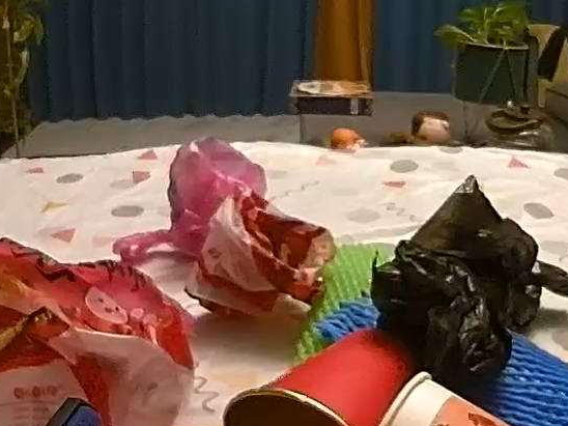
To spot the crumpled red wrapper near the end of an edge-to-edge sweep of the photo, should the sweep begin at the right or left edge? Return JSON.
=> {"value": "right"}
If someone blew on the black plastic bag at (466, 285) from the side facing away from the middle of the photo, which way would it drift in the image, left or right? Return JSON.
=> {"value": "left"}
Rotate the picture 90 degrees clockwise: which edge, bottom or top, is the crumpled red wrapper now closer to? Return JSON.
=> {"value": "top"}
